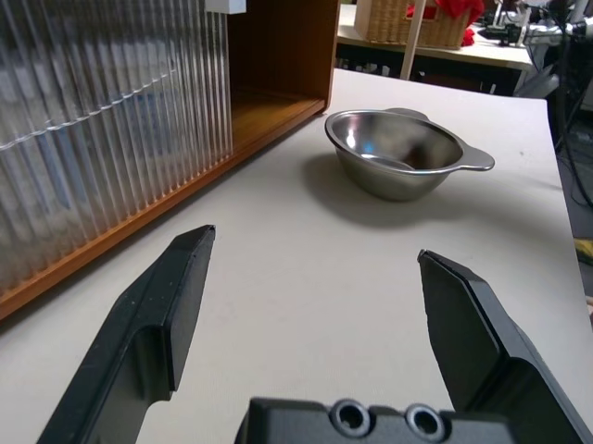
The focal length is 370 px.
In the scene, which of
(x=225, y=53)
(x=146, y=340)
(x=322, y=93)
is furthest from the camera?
(x=322, y=93)

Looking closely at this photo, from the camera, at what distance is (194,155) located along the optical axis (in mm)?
299

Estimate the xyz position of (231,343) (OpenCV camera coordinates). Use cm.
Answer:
(-3.6, 6.7, 20.4)

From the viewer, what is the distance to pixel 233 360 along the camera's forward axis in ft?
0.641

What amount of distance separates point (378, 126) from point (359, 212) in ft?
0.396

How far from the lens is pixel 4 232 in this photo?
19.0cm

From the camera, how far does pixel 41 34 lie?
0.571 feet

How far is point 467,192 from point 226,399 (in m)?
0.284

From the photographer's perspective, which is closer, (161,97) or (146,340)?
(146,340)

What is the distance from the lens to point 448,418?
0.200 feet

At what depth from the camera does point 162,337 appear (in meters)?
0.068

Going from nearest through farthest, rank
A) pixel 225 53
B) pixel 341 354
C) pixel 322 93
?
pixel 341 354
pixel 225 53
pixel 322 93

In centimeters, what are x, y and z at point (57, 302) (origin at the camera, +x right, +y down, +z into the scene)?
(-14.4, 4.8, 21.9)

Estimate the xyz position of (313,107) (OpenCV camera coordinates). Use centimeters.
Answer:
(2.2, -14.9, 46.7)

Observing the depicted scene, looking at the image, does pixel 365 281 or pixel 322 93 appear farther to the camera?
pixel 322 93

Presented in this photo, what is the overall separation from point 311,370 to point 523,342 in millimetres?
137

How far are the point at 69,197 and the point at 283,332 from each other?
0.494ft

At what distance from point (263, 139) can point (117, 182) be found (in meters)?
0.178

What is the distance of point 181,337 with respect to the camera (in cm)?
7.7

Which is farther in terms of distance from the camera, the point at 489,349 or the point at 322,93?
the point at 322,93

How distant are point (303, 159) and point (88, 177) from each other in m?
0.218

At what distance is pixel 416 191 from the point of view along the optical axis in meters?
0.317

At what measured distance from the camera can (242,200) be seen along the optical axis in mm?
321
